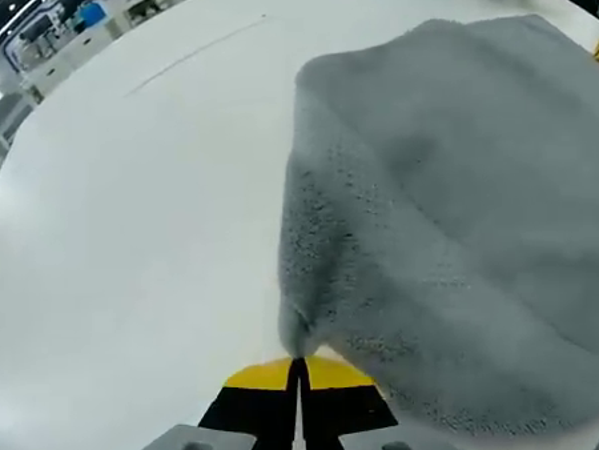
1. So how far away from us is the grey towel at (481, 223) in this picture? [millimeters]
It's roughly 137 mm from the lens.
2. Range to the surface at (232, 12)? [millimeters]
About 412 mm from the camera.
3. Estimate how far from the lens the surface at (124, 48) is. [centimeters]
Around 50.3 cm.
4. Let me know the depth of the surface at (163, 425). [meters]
0.115 m.
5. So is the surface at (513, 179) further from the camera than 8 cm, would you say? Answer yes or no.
yes
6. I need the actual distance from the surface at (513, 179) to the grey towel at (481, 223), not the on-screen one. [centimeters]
approx 4.7 cm
